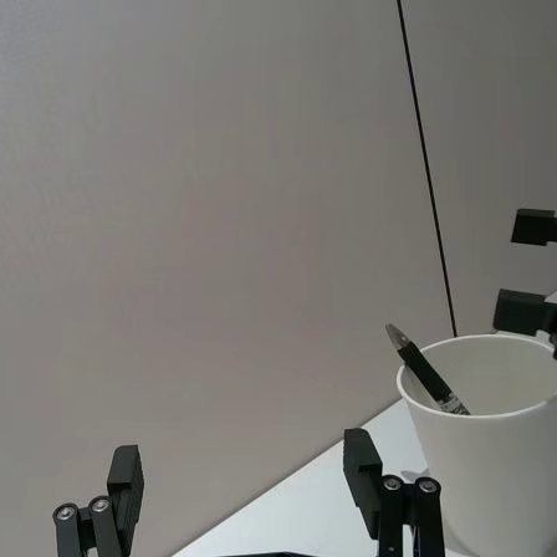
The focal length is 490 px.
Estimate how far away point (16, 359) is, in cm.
30.1
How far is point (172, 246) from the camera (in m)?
0.342
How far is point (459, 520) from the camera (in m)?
0.290
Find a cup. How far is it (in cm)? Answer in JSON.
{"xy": [490, 455], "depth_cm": 25.2}
